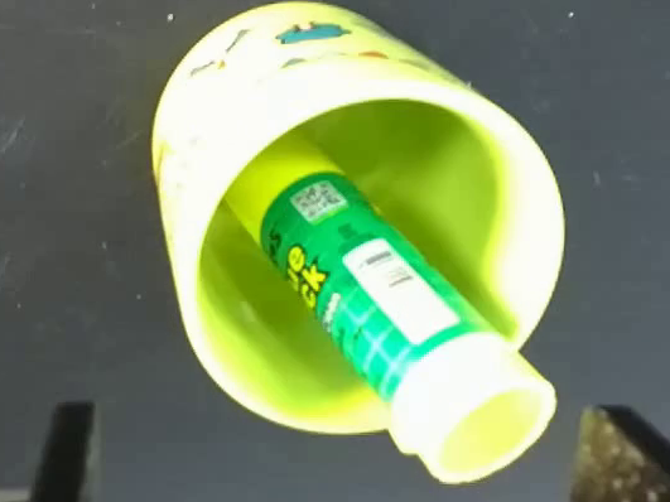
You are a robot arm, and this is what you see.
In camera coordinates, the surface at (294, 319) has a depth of 25.2 cm.
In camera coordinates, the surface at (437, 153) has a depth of 27.0 cm.
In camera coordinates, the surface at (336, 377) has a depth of 23.9 cm.
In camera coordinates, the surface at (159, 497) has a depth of 34.1 cm.
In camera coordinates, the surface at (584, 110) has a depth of 31.5 cm.
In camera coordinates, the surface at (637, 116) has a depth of 32.1 cm.
